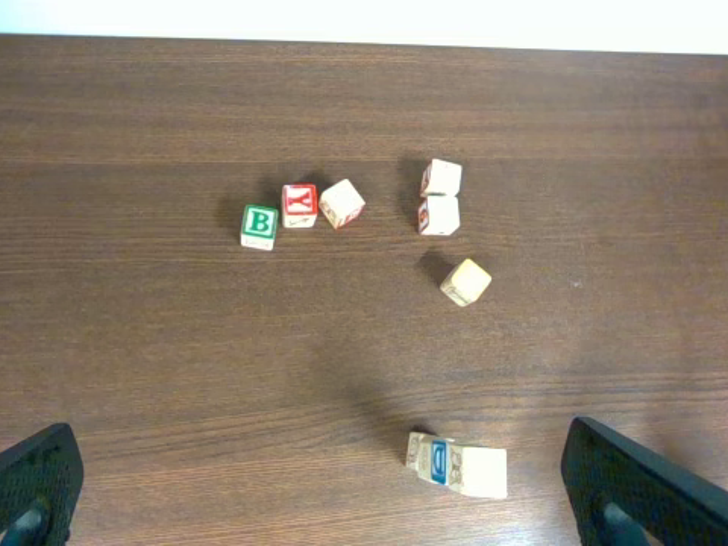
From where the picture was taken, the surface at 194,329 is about 16.8 inches away.
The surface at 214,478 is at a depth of 15.7 inches.
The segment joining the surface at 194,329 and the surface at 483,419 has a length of 10.9 inches.
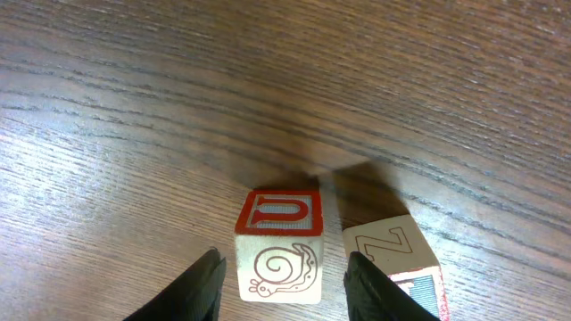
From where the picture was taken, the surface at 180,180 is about 4.8 inches away.
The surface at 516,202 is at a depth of 4.6 inches.
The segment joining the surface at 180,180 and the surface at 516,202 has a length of 5.4 inches.
